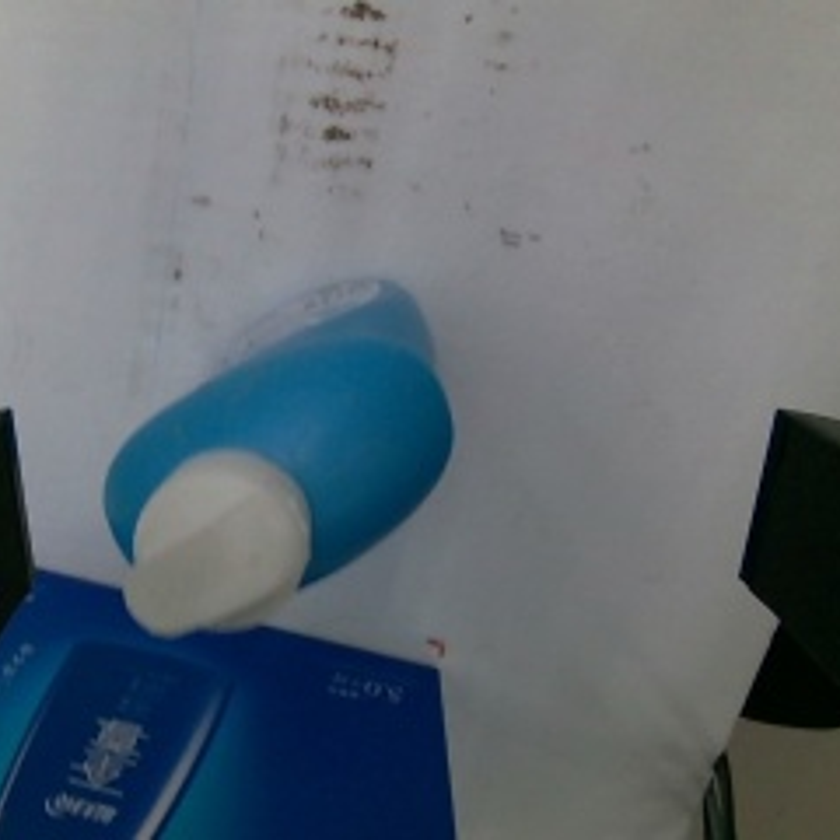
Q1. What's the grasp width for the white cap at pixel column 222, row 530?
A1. 3.2 cm

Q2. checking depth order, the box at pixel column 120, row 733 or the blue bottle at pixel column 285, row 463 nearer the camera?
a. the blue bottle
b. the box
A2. a.

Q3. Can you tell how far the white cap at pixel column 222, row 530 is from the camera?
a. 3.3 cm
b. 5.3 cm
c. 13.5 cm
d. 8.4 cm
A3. c.

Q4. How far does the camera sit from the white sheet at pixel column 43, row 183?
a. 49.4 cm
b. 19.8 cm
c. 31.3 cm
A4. c.

